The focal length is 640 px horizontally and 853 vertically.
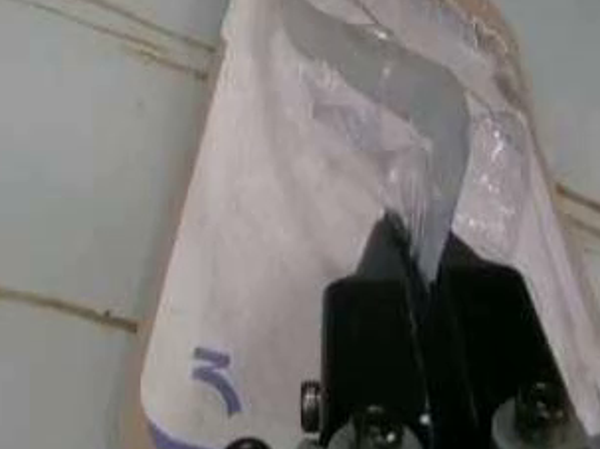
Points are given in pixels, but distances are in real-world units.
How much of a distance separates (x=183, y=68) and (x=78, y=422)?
0.082 meters

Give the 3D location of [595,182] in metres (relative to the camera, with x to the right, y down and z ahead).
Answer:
(0.098, -0.010, 0.206)

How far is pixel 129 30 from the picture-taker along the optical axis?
0.168 meters

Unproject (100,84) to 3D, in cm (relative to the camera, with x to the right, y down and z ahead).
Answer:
(-4.6, -2.5, 15.4)

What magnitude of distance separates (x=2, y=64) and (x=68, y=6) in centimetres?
2.5

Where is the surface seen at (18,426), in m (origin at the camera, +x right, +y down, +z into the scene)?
(-0.044, 0.024, 0.103)

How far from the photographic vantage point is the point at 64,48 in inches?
6.17

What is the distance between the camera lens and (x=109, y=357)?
11.6 cm

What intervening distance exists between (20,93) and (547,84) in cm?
18.0

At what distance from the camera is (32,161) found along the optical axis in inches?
5.28

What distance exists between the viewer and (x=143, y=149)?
0.481 feet

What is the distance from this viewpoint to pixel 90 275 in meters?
0.123

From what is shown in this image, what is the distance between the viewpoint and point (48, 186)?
132mm

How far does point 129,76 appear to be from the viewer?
0.520 feet

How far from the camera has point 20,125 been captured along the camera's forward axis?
138 mm
